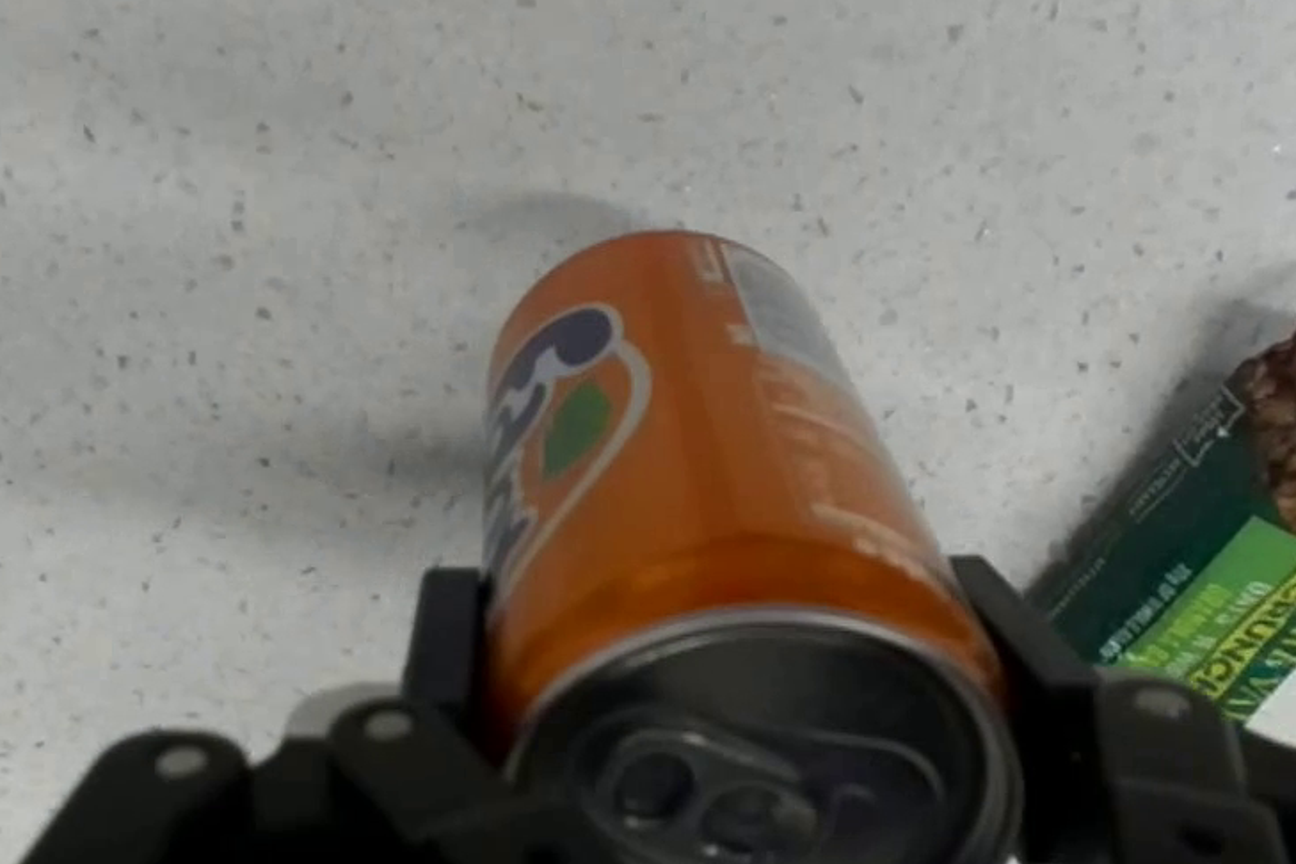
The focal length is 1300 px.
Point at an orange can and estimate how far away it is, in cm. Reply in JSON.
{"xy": [742, 664], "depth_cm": 12.6}
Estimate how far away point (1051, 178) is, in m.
0.220
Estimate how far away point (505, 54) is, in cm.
21.6
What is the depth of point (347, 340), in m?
0.241
